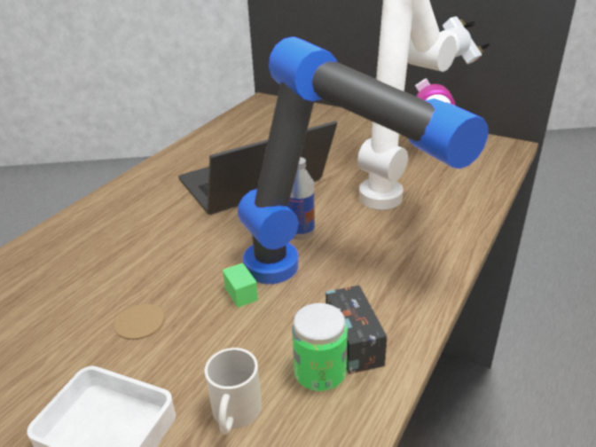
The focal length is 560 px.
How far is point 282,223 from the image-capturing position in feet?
3.370

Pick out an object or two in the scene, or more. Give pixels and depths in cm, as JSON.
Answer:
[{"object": "mug", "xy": [236, 397], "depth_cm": 78.1}, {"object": "block", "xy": [240, 285], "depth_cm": 101.7}, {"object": "jar", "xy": [319, 347], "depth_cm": 81.3}, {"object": "laptop", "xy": [246, 168], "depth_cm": 123.2}]

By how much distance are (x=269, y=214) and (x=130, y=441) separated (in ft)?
1.417

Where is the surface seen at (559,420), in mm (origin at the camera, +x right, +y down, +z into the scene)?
(877, 662, 1867)

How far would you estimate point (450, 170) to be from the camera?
4.724ft

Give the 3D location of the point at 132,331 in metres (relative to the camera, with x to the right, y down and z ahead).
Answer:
(-0.294, 0.192, 0.988)

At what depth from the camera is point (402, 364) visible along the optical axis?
907mm

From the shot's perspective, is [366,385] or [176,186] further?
[176,186]

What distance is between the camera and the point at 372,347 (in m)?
0.872

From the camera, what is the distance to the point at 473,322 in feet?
6.528

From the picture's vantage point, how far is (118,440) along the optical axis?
0.805 m

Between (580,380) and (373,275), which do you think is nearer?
(373,275)

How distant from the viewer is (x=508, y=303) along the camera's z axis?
7.701ft

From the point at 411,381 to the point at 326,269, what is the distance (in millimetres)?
314

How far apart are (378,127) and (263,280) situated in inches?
16.64

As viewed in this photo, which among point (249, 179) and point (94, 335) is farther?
point (249, 179)

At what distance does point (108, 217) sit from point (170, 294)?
1.135ft

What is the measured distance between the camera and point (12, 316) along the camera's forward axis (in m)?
1.037
